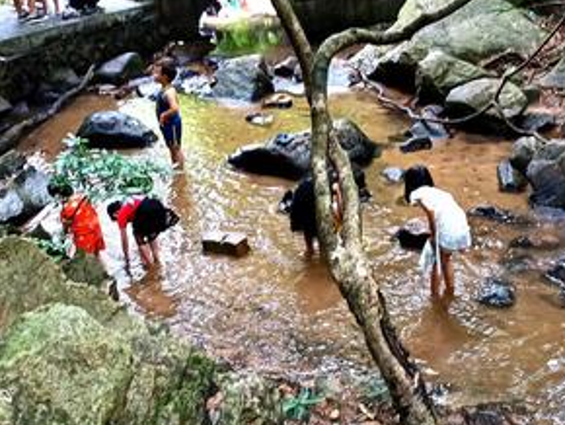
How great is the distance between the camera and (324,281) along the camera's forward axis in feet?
25.1

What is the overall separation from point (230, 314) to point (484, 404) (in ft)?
8.59

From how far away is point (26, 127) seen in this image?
12027mm

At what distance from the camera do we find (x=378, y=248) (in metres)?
8.26

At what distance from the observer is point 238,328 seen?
705 cm

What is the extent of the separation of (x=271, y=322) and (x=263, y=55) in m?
10.8

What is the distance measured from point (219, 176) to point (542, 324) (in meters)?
5.09

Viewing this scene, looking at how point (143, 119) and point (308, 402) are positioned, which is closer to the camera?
point (308, 402)

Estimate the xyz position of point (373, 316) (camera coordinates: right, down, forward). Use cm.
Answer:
(54, 61, 455)

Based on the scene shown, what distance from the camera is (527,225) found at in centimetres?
861

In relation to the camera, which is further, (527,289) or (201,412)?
(527,289)

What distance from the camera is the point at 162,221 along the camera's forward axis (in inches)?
301

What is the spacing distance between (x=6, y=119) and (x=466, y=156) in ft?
22.5

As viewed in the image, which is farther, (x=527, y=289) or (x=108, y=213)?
(x=108, y=213)

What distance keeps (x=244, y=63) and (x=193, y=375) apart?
405 inches

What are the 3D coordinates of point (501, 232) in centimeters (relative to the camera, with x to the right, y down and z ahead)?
(244, 23, 848)

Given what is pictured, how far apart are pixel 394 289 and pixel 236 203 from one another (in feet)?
9.35

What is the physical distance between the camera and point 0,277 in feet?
17.0

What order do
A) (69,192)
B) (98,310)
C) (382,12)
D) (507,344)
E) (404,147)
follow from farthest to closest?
(382,12), (404,147), (69,192), (507,344), (98,310)

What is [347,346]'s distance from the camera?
662 cm

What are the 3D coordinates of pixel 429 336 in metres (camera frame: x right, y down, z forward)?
(1.29, 1.08, 6.74)

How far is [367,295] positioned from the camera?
456cm

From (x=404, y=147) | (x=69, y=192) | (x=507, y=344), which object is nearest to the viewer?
(x=507, y=344)
